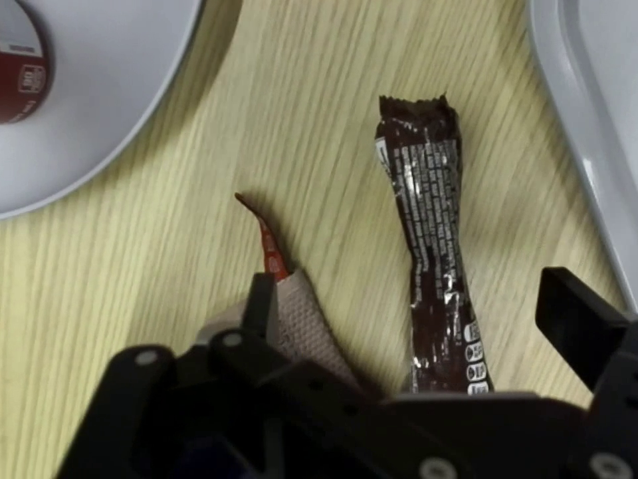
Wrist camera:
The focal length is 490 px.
Please tell me the depth of the spot at pixel <487, 185> as seen from the camera. Answer in metres. Just the number.

0.196

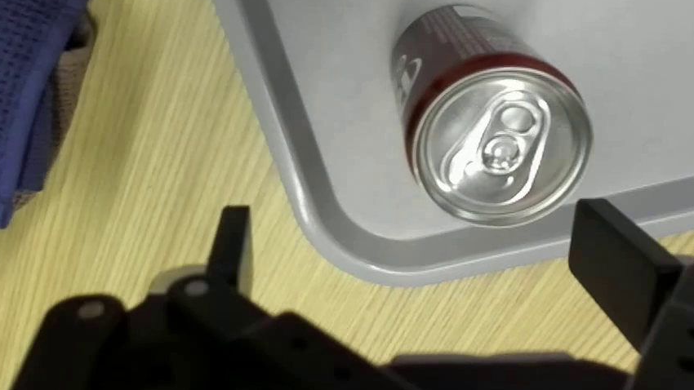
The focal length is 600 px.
Please tell me the depth of the spot at pixel <398, 227> as seen from the camera. Answer in metres. Just the number.

0.317

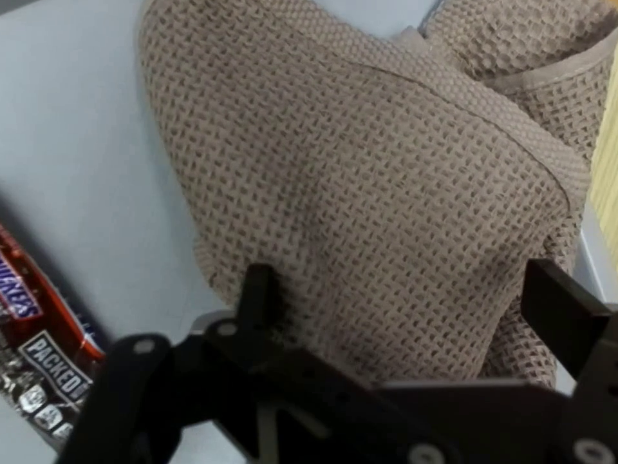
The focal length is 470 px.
Please tell me the depth of the spot at pixel <538, 25> as seen from the camera. Answer in metres. Just the number.

0.189

